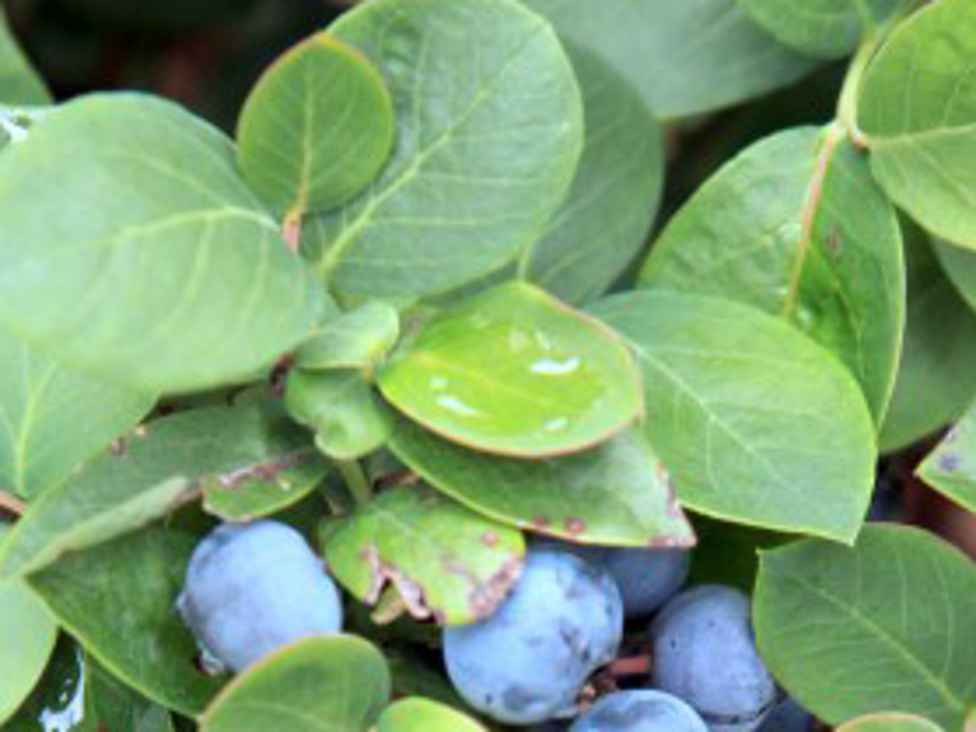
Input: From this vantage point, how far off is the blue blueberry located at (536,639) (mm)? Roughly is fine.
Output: 326 mm
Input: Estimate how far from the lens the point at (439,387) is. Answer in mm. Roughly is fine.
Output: 325 mm
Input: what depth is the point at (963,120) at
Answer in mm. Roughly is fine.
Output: 352 mm
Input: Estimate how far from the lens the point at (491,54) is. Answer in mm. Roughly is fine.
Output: 329 mm
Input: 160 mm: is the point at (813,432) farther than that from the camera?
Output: yes
